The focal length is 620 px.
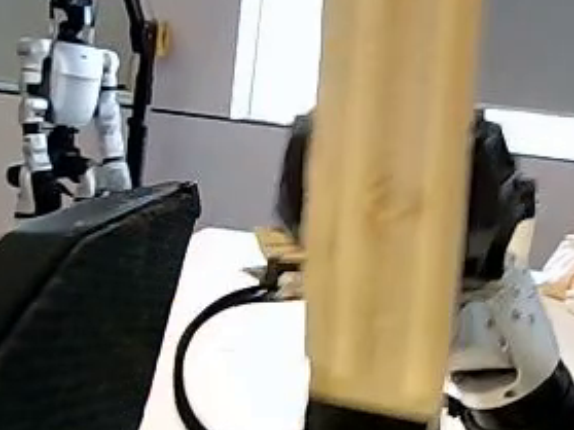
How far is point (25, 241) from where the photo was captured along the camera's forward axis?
7.5 cm

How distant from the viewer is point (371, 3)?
4.34 inches

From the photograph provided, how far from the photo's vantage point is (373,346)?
0.13 meters

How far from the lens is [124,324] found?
8.4 centimetres

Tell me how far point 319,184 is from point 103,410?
60 mm

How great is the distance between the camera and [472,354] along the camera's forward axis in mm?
283

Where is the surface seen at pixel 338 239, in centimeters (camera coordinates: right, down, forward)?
(1.0, 0.5, 12.5)

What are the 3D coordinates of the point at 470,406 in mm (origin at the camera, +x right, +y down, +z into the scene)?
(92, 97, 314)

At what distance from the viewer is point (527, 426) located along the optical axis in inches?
12.05

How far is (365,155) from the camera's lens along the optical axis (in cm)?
11.8

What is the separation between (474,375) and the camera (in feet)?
0.99

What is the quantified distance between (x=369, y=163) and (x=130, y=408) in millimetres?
57

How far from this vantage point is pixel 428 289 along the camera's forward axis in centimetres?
12.4

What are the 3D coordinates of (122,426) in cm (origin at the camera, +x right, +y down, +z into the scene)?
(-1.9, 2.6, 8.6)

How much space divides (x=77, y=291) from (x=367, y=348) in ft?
0.23
